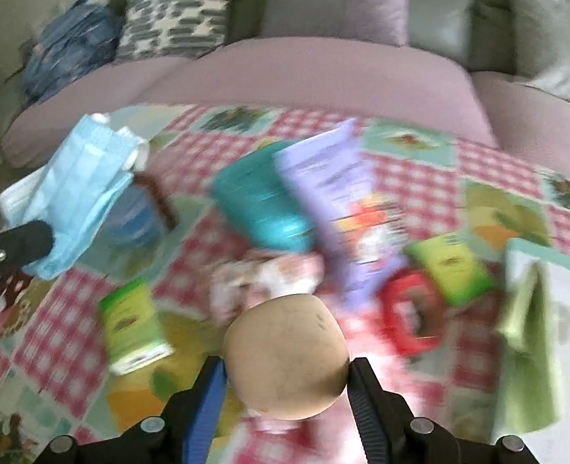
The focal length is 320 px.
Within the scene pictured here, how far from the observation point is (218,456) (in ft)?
0.529

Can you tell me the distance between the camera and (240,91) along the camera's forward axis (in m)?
0.547

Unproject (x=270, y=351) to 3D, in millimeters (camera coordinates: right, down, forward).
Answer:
(-5, 43, 109)

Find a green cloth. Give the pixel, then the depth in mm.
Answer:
(530, 356), 160 mm

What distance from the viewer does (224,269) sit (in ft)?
0.620

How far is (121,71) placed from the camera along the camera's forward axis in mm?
830

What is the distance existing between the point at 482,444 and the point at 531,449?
0.521ft

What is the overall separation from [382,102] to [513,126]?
26.5cm

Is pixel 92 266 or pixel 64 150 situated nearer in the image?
pixel 64 150

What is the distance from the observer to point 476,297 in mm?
201

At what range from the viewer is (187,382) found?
0.199 m

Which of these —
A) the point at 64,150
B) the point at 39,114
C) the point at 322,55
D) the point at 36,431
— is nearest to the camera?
the point at 64,150

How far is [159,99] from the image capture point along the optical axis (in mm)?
586

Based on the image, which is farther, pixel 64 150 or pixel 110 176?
pixel 110 176

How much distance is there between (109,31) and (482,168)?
135.8 centimetres

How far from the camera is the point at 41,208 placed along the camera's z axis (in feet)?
0.401

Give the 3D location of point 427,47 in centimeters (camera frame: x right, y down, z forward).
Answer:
(40.8, -55.7, 76.3)

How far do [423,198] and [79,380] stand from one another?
361 millimetres
